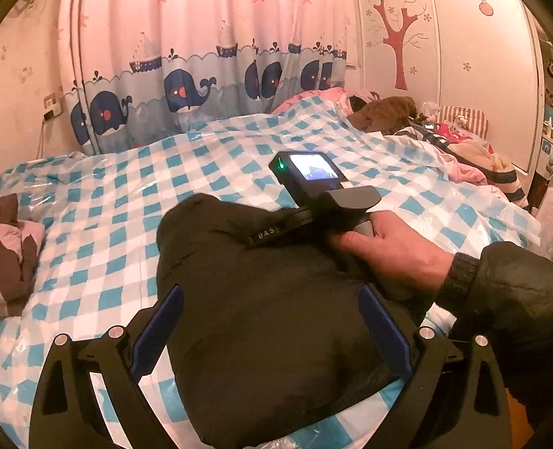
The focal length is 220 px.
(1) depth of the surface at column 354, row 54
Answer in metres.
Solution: 1.214
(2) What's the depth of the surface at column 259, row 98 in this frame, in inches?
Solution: 41.3
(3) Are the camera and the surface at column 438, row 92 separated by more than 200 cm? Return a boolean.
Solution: False
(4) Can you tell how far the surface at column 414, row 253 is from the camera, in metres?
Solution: 0.180
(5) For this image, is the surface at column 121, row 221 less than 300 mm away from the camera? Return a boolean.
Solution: False
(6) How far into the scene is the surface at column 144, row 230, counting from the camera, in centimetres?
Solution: 50.9
